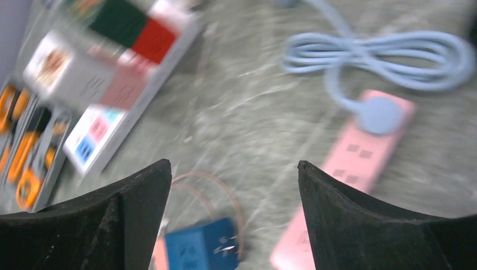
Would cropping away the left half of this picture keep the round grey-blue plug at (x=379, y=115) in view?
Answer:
yes
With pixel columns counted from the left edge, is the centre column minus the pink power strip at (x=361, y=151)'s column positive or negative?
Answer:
negative
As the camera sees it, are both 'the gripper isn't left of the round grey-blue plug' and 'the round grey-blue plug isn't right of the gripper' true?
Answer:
no
